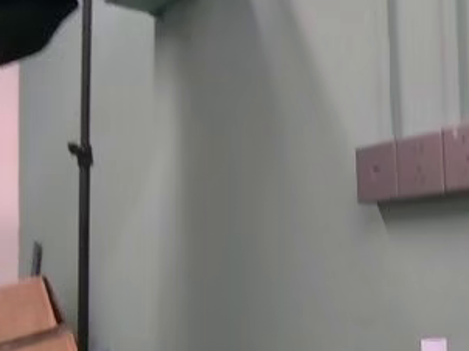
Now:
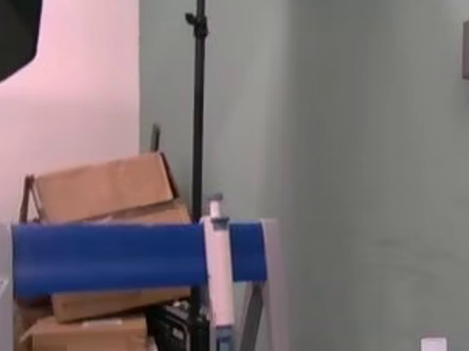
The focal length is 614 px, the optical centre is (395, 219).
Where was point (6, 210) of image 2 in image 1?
out of view
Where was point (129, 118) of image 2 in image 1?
[7, 237]
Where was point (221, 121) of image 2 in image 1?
[110, 241]
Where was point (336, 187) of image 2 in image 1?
[235, 310]
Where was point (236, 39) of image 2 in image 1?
[126, 157]
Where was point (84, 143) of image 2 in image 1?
out of view
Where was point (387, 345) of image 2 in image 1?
out of view
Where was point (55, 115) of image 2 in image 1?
out of view
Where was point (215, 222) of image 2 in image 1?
out of view
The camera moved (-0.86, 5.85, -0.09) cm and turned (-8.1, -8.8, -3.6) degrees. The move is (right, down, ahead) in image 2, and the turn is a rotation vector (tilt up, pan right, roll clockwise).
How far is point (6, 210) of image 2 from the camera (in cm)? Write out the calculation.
In image 1: out of view, so can't triangulate
Depth by eye: about 231.9 cm
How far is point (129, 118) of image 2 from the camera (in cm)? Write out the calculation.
In image 1: (7, 237)
Lens distortion: small
Corrected for the turn = (7, 237) rotated by (8.1, 8.8, 3.6) degrees = (128, 132)
Shift in y = 132 - 118 = 14 px
Pixels from centre = 132 - 219 = -87 px
Depth = (focal length * move down - pixels from centre * move ahead) / shift = (614 * 5.85 - (-87) * (-0.09)) / 14 = (3591.9 - 7.83) / 14 = 3584.07 / 14 = 256.0 cm
